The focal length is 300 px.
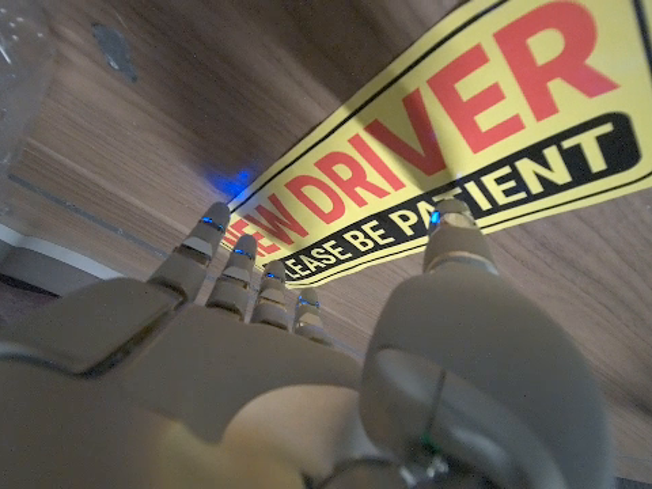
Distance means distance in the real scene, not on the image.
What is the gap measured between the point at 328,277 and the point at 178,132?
148mm

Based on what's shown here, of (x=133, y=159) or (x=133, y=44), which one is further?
(x=133, y=159)

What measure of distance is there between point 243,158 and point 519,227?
0.493ft

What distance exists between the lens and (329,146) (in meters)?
0.146

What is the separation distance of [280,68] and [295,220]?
9.4 centimetres

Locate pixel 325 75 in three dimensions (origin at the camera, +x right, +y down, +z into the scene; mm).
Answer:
(-1, -62, 121)

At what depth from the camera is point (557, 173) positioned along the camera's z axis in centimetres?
12.8

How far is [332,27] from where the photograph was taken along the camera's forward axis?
10.7 cm

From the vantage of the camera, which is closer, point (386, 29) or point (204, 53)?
point (386, 29)

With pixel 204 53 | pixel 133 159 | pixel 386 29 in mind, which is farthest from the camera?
pixel 133 159

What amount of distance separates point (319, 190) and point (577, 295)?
16.8cm

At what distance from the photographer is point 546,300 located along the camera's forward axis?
0.659 feet

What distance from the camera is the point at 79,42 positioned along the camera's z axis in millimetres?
138

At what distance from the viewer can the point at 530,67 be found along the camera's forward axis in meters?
0.101

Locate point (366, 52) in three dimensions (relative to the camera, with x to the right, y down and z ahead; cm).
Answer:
(1.4, -6.4, 11.0)

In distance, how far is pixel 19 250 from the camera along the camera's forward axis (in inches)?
14.81

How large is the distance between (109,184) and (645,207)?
318 mm

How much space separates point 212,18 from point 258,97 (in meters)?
0.031

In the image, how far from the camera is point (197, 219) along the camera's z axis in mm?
237

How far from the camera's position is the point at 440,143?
13.0cm

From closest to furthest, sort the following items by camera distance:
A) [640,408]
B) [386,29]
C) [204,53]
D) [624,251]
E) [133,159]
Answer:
[386,29], [204,53], [624,251], [133,159], [640,408]

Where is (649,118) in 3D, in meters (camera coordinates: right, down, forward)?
(0.107, -0.038, 0.104)

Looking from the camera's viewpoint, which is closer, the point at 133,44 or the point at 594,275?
the point at 133,44
